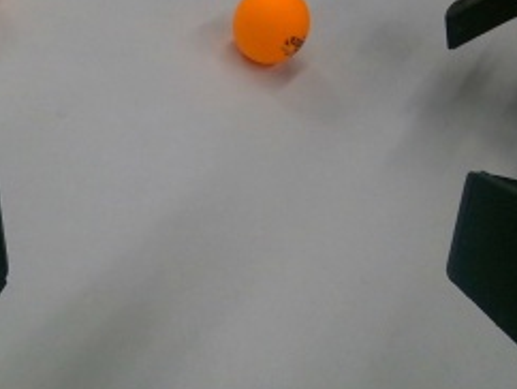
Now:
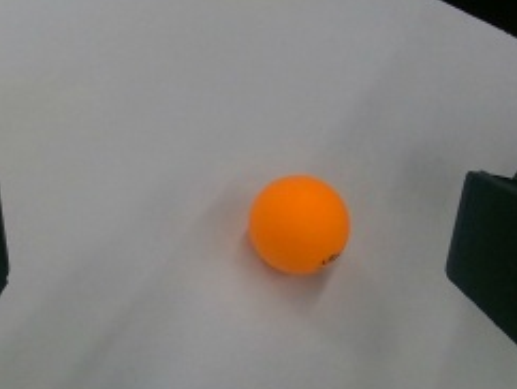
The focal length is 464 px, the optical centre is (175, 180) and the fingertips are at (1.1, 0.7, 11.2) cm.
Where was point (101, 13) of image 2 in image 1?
out of view
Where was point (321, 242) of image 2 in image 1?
[288, 31]
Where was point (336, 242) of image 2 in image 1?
[300, 30]
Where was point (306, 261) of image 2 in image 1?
[277, 49]
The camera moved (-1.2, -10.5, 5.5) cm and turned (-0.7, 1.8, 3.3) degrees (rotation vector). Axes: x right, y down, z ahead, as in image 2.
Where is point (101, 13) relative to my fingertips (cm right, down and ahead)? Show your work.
Match in image 1: out of view, so can't triangulate
Estimated depth ≈ 27.7 cm
Right of the camera = (x − centre x) × depth ÷ focal length = (101 − 175) × 27.7 ÷ 464 = -4.4 cm
Down from the camera = (y − centre y) × depth ÷ focal length = (13 − 180) × 27.7 ÷ 464 = -10.0 cm
Offset = (right, down, depth) − fingertips = (-4.4, -10.0, 27.7) − (1.1, 0.7, 11.2) = (-5.5, -10.7, 16.5) cm
Between the fingers? no
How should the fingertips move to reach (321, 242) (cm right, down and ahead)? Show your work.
Match in image 1: (288, 31)
Lens distortion: small
Without the rotation = (288, 31) rotated by (0.7, -1.8, -3.3) degrees = (264, 20)
Disparity in y = 20 − 242 = -222 px
Pixels from centre = 20 − 180 = -160 px
Depth = (focal length × move down − pixels from centre × move ahead) ÷ disparity = (464 × (-10.5) − (-160) × 5.5) ÷ (-222) = (-4872 − (-880)) ÷ (-222) = -3992 ÷ (-222) = 18.0 cm
Right of the camera = (x − centre x) × depth ÷ focal length = (321 − 175) × 18.0 ÷ 464 = 5.7 cm
Down from the camera = (y − centre y) × depth ÷ focal length = (242 − 180) × 18.0 ÷ 464 = 2.4 cm
Offset = (right, down, depth) − fingertips = (5.7, 2.4, 18.0) − (1.1, 0.7, 11.2) = (4.6, 1.7, 6.8) cm
Between the fingers? no
